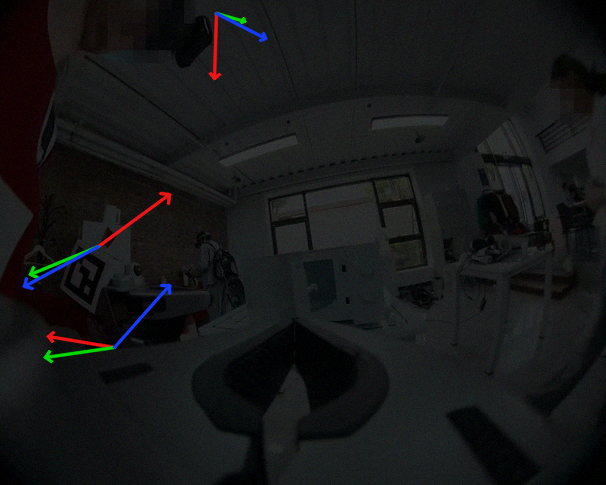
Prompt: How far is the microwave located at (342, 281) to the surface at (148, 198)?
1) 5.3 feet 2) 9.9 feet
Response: 2)

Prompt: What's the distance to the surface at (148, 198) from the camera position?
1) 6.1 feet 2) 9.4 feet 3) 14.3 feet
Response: 1)

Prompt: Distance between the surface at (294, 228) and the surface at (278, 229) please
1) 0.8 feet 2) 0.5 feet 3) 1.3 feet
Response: 3)

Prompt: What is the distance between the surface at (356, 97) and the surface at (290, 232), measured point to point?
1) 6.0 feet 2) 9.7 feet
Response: 2)

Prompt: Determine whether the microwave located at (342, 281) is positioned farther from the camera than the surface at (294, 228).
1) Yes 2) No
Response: 2)

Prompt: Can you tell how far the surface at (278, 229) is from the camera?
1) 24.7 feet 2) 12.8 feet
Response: 2)

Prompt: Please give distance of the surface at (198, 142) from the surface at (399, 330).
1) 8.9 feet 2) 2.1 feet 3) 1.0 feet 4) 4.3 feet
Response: 1)

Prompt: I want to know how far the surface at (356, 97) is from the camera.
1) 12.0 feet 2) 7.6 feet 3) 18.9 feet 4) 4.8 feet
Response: 4)

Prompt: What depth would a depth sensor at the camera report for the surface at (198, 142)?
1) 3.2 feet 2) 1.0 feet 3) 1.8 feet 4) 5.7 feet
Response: 4)

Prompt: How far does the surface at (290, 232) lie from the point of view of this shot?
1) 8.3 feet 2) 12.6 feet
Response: 2)

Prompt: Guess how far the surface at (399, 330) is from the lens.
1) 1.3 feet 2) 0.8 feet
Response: 1)

